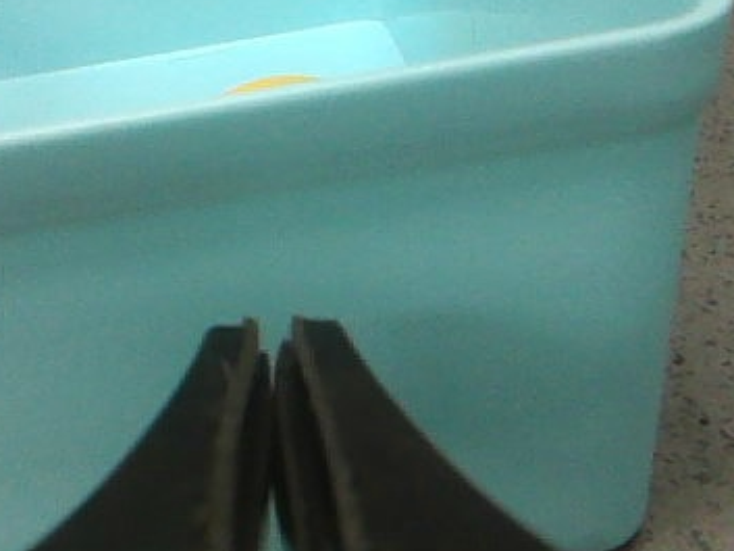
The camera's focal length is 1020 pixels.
The spot at (167, 136) or the spot at (369, 44): which one is nearer the camera?
Answer:
The spot at (167, 136)
For this image, is the camera closer to the spot at (21, 167) or not, when compared with the spot at (577, 248)? Answer yes or no.
Answer:
Yes
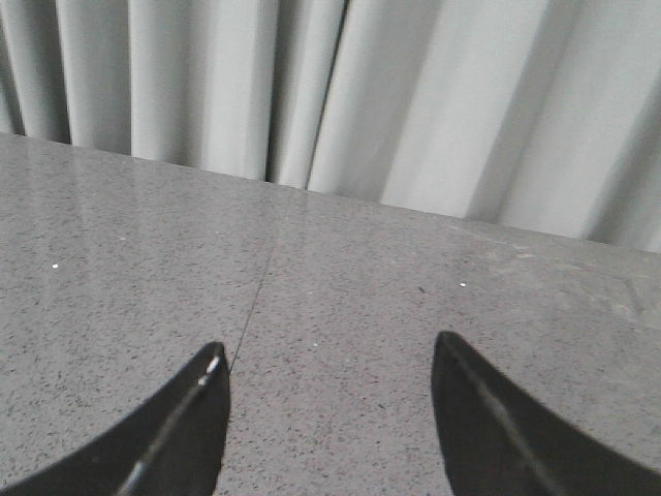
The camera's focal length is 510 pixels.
The spot at (118, 90) or the spot at (22, 469): which one is nearer the camera?
Answer:
The spot at (22, 469)
For this image, is the camera closer to the spot at (206, 274) or not, when compared with the spot at (397, 242)? Answer yes or no.
Answer:
Yes
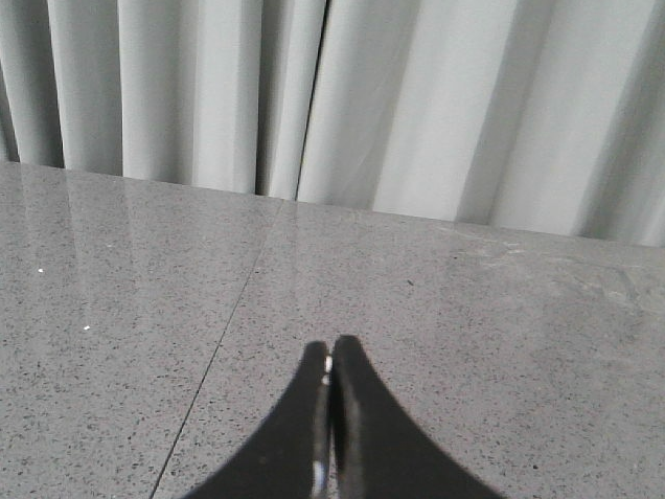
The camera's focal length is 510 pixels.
The spot at (127, 164) or the spot at (337, 289): which one is nearer the camera?
Answer:
The spot at (337, 289)
For this image, is the camera closer to the spot at (38, 278) or not, when compared with the spot at (505, 90)? Answer yes or no.
Answer:
Yes
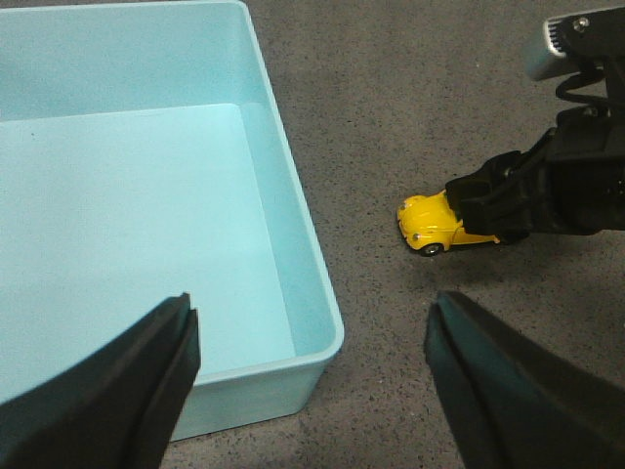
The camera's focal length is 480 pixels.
The spot at (177, 454) or the spot at (49, 233): which one is nearer the camera?
Answer:
The spot at (177, 454)
For this image, is the camera closer to the spot at (486, 374) or not, when compared with the spot at (120, 221)? Answer yes or no.
Answer:
Yes
